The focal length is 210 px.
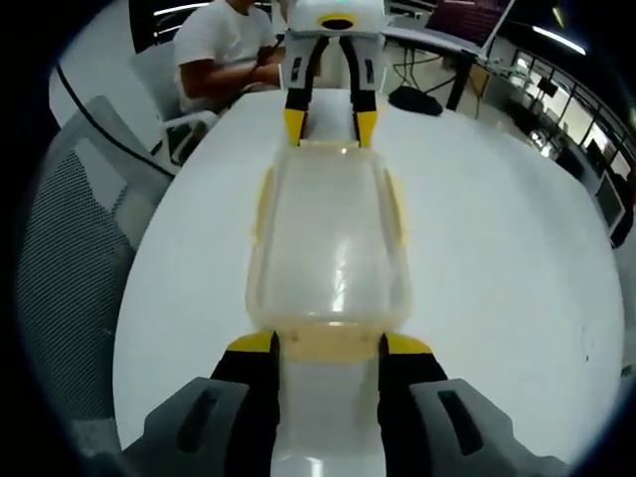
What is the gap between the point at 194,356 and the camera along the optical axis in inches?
4.40

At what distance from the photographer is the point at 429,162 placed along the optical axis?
213 millimetres

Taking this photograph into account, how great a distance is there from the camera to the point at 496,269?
0.480ft

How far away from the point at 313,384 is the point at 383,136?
266 mm

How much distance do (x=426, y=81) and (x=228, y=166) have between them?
115.3 cm

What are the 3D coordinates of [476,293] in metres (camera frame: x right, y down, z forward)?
(0.122, 0.043, 0.136)

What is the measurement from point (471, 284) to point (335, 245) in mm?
117

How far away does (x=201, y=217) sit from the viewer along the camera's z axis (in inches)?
6.75

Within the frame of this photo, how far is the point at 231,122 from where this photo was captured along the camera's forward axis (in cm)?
26.3

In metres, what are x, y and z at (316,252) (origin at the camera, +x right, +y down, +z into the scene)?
(-0.007, 0.008, 0.152)

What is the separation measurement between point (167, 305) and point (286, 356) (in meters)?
0.11

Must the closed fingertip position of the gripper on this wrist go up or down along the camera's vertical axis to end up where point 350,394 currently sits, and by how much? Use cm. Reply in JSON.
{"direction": "down", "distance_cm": 3.9}

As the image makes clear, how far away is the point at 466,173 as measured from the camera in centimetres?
20.9

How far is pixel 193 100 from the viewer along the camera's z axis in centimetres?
47.5

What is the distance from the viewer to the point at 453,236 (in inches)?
6.41

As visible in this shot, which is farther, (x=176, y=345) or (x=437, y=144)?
(x=437, y=144)

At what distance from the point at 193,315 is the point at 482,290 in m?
0.23

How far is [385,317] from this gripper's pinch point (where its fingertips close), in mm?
28

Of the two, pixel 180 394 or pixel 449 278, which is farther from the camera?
pixel 449 278

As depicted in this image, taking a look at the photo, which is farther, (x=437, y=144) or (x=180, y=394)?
(x=437, y=144)

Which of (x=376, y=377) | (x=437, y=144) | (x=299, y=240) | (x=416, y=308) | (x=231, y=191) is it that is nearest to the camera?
(x=376, y=377)

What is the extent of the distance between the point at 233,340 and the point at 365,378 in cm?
9.0

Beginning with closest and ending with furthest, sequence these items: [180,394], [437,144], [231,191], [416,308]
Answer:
1. [180,394]
2. [416,308]
3. [231,191]
4. [437,144]

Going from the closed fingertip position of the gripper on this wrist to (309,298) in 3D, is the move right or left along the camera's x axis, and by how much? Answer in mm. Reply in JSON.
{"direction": "left", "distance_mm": 22}

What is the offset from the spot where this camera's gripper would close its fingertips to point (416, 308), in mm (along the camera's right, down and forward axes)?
(52, -8, 5)

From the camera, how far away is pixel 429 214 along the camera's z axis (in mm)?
174

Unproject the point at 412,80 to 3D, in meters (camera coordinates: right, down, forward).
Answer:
(0.330, -0.615, 0.581)
